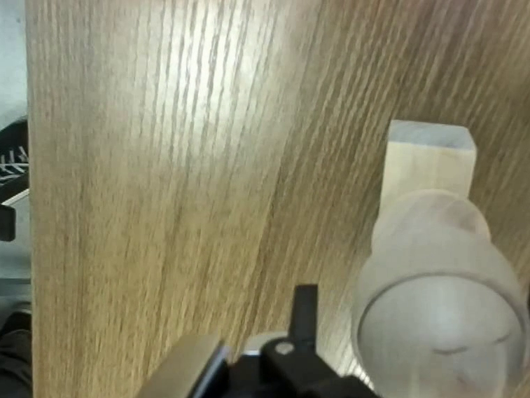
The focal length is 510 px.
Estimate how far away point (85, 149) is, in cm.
21.7
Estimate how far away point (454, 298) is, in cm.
12.6
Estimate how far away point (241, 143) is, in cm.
20.7
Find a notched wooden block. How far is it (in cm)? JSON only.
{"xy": [431, 163], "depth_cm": 17.5}
